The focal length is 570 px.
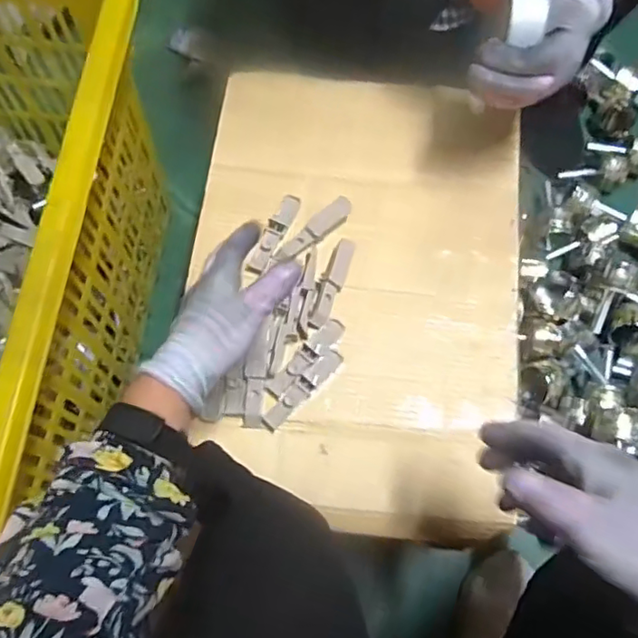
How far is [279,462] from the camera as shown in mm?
533

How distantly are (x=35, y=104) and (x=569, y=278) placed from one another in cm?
81.1

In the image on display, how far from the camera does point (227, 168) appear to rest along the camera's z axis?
2.150 feet

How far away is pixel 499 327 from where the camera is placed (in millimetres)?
584

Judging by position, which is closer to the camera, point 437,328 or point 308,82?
point 437,328

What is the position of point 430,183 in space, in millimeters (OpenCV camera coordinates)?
(124, -146, 644)

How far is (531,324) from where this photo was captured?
0.823 meters

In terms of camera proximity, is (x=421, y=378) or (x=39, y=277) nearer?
(x=39, y=277)

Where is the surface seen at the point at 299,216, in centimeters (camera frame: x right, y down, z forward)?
(-2.0, -11.0, 64.3)

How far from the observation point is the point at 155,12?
3.752 feet

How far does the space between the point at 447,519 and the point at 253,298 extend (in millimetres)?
278

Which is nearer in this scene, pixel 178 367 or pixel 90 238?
pixel 178 367

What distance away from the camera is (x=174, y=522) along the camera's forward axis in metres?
0.361

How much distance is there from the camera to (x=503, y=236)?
2.024ft

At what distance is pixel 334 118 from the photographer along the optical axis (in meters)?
0.668

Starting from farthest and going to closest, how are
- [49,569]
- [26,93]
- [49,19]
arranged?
[26,93] > [49,19] > [49,569]

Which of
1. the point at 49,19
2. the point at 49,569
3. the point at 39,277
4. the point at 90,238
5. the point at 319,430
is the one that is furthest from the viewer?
the point at 49,19

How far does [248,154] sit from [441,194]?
0.219 metres

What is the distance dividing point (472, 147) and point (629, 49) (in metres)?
0.702

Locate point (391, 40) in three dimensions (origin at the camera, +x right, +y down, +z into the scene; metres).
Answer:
(0.102, -0.382, 0.829)

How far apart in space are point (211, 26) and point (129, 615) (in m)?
1.005

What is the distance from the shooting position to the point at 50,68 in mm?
803

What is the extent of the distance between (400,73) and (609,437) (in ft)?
1.920
